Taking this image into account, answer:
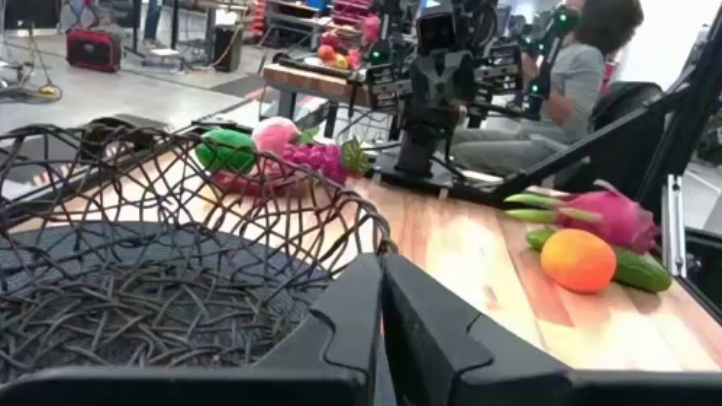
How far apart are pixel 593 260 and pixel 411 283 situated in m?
0.514

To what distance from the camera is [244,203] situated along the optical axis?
0.578m

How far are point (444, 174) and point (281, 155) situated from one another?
0.898 feet

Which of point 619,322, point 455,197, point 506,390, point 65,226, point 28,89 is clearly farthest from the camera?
point 28,89

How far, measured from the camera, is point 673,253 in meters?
0.656

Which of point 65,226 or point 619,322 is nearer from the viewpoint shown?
point 65,226

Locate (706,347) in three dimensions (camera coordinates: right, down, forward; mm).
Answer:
(348, 145, 483)

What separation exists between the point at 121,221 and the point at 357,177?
0.374m

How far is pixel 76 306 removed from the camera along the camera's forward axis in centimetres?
32.7

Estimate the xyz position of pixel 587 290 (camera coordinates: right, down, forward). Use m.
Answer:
(0.256, 0.099, 0.538)

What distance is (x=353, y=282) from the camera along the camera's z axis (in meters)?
0.087

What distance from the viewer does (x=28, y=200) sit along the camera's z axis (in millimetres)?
451

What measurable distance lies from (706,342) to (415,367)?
55.3cm

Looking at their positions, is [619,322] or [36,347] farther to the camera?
[619,322]

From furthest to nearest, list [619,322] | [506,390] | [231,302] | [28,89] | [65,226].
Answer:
[28,89] → [619,322] → [65,226] → [231,302] → [506,390]

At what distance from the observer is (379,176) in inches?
29.35

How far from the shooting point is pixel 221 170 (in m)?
0.617

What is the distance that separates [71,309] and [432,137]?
0.551m

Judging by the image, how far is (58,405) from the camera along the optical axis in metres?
0.034

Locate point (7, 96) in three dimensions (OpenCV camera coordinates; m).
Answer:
(-2.632, -0.795, 3.362)

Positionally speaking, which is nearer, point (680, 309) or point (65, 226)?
point (65, 226)

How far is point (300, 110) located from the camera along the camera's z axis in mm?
2197

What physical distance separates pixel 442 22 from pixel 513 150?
1275mm
